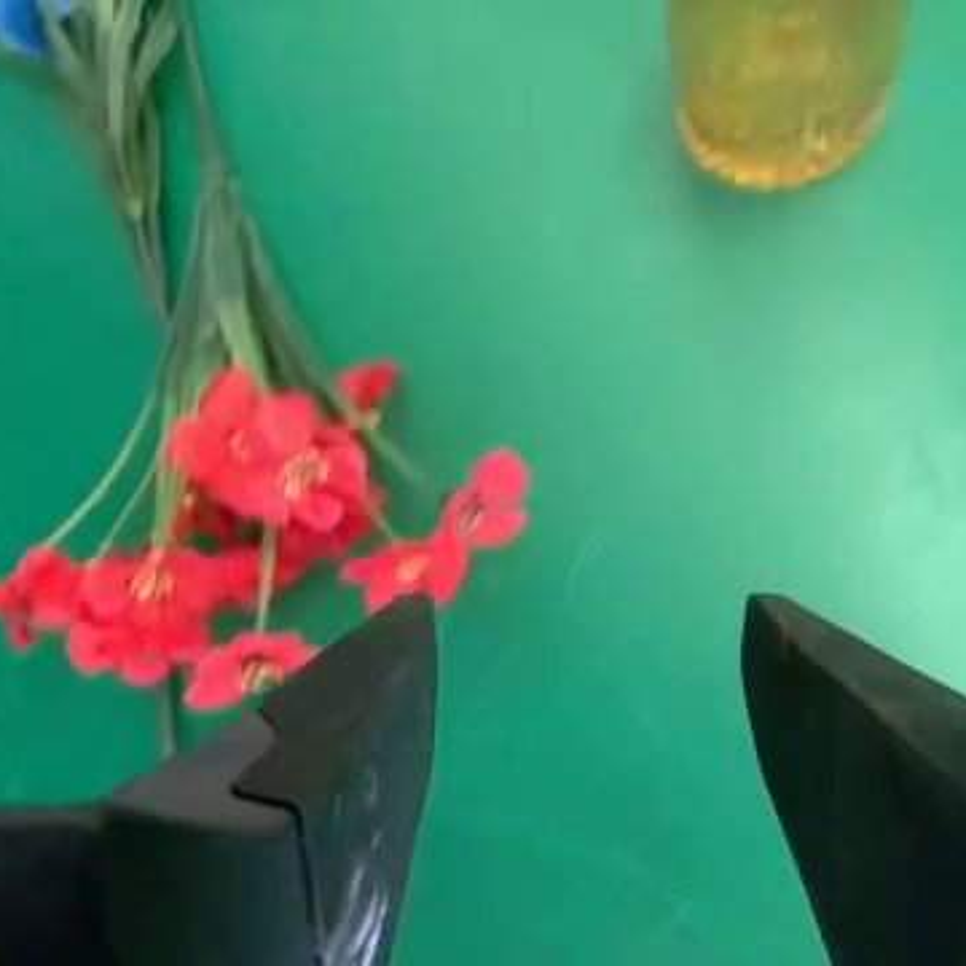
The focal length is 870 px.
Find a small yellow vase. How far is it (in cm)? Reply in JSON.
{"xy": [782, 63], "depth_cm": 21.3}
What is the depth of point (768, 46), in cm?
20.9
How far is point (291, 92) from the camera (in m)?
0.328
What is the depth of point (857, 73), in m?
0.223
